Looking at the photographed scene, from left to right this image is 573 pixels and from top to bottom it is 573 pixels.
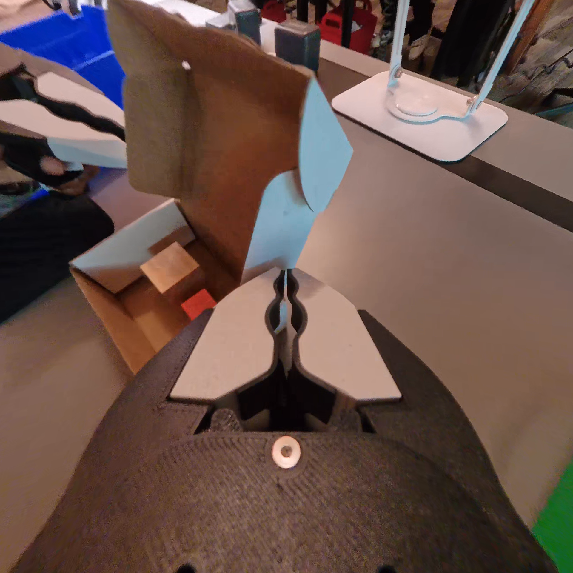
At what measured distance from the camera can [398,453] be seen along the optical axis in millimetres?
50

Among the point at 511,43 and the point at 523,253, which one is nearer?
the point at 523,253

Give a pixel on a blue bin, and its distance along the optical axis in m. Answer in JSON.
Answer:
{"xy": [71, 46], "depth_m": 0.390}

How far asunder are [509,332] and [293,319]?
0.720ft

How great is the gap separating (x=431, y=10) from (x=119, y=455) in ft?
8.830

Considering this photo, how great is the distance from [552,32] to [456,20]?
68.68 inches

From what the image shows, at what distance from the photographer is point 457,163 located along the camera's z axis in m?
0.316

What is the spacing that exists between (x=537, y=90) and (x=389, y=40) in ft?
3.639

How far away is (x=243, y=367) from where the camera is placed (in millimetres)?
72

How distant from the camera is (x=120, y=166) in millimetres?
182

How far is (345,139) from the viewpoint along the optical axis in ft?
0.333

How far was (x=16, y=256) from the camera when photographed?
251 mm

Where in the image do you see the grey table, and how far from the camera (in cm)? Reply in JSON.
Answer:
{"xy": [434, 279], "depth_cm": 23.8}

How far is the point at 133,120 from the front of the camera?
0.501ft

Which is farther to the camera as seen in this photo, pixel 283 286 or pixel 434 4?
pixel 434 4

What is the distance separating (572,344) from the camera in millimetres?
203

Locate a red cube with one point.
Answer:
(198,303)

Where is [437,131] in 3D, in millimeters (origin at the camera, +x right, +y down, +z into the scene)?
(215, -221, 343)

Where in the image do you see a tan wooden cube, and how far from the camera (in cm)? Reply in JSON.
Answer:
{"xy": [169, 266], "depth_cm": 21.1}

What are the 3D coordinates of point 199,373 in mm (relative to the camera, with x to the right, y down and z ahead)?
(-25, 25, 70)

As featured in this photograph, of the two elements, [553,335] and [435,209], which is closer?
[553,335]
